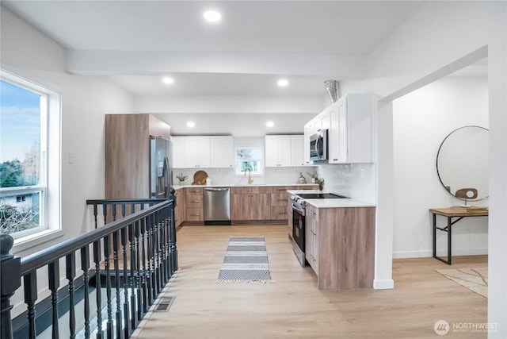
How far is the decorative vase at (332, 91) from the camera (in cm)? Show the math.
Endpoints: (328, 79), (335, 102)
True size ≈ 34.6 cm
Size in pixels = √((335 − 328)² + (102 − 79)²) = 24 px
Focal length ≈ 250 px
Depth = focal length × true size ÷ size in pixels = 250 × 34.6 ÷ 24 = 360.4 cm
